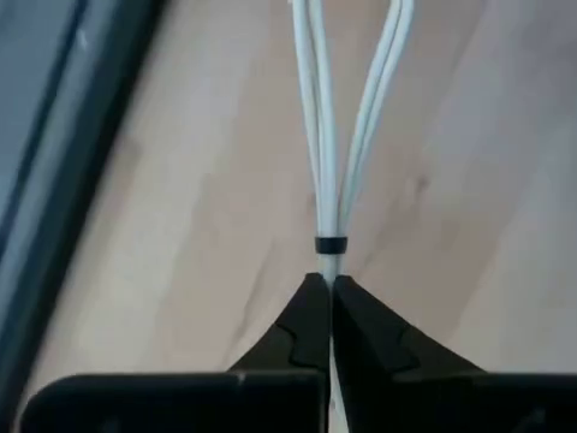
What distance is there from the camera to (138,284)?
220 millimetres

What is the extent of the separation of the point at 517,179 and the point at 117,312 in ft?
0.711

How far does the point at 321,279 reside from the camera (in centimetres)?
10.2

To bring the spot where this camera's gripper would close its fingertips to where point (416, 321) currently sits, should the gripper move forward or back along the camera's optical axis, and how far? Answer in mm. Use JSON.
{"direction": "forward", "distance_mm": 62}

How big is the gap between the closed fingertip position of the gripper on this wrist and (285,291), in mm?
85

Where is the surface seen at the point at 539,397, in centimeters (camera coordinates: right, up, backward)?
(2.3, -1.7, -3.5)

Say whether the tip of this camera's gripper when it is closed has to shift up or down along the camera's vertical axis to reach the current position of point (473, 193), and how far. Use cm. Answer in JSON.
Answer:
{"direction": "up", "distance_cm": 3.0}

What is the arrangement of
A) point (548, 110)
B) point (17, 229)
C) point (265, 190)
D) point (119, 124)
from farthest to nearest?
point (17, 229) → point (119, 124) → point (265, 190) → point (548, 110)

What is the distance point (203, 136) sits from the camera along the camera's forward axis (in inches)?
8.26

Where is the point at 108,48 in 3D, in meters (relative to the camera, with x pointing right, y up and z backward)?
(-0.098, 0.092, -0.213)

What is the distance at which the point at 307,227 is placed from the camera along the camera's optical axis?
0.621 ft

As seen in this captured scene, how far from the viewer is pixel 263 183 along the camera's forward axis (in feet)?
0.649

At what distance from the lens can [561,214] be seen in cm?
15.5

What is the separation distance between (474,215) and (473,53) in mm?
71

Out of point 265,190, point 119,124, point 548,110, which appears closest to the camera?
point 548,110

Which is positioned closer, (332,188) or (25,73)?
(332,188)

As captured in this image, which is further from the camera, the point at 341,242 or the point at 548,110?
the point at 548,110

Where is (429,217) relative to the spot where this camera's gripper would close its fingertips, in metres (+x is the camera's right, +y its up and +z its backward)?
(0.052, 0.020, -0.062)

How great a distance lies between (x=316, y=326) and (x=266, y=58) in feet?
0.534

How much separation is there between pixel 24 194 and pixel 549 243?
30.0 cm

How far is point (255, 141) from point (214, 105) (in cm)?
3.2

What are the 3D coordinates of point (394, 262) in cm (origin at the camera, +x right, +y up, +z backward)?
(4.8, -2.1, -17.6)

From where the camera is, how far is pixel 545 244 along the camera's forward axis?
0.157 metres

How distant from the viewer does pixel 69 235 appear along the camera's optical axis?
0.229m

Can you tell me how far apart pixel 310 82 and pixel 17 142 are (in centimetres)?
24.1

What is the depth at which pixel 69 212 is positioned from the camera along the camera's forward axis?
223 mm

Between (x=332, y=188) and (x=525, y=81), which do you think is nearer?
(x=332, y=188)
